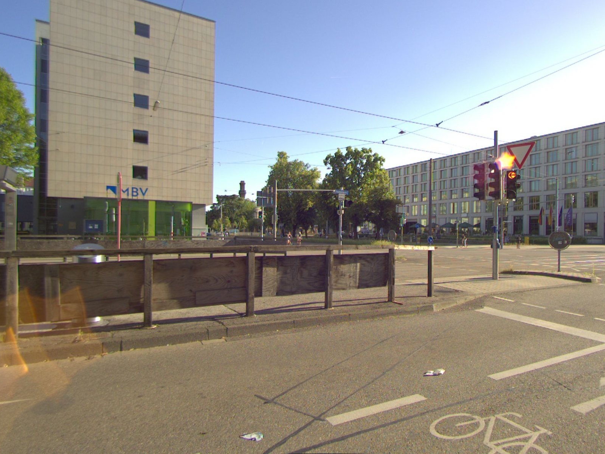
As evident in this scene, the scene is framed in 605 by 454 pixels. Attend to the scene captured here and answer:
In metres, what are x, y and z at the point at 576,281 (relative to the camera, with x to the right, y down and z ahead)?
(7.97, 1.53, 10.34)

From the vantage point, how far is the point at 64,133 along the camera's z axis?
34.2m

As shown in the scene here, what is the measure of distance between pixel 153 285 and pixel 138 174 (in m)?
34.9

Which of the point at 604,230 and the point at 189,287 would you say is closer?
the point at 189,287

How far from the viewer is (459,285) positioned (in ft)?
30.8

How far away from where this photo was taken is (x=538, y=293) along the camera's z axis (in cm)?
854

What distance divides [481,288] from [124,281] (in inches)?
305

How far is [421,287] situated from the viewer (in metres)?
8.98

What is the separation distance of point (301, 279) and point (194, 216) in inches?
1380

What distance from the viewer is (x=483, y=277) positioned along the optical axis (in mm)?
10760

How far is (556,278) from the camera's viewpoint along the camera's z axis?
35.0 ft

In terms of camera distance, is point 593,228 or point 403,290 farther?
point 593,228

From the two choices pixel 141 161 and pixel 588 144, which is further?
pixel 588 144

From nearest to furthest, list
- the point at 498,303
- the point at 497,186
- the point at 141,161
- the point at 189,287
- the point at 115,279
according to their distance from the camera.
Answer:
1. the point at 115,279
2. the point at 189,287
3. the point at 498,303
4. the point at 497,186
5. the point at 141,161

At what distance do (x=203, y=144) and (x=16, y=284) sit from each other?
36.7 meters

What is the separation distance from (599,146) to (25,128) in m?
88.9

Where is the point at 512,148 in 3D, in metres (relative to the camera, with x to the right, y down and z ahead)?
(6.20, -2.22, 10.64)

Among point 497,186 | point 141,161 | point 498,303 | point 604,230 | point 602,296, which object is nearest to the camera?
point 498,303

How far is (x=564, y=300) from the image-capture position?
305 inches

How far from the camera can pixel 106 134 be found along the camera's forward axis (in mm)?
35615

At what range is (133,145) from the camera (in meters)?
36.6

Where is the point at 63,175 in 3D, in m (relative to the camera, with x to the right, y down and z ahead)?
(-20.92, -4.31, 34.17)

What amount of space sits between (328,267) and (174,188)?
114ft
